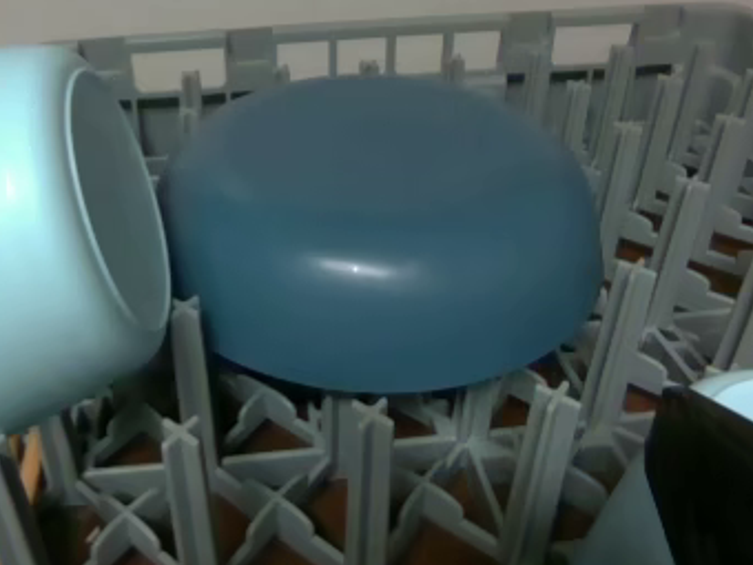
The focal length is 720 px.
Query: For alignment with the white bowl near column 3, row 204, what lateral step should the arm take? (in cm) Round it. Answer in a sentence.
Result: The left/right gap between the gripper fingers and the white bowl near column 3, row 204 measures 6 cm to the left.
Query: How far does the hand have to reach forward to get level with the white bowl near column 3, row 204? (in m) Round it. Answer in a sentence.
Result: The along-axis distance from the fingertips to the white bowl near column 3, row 204 works out to 0.08 m.
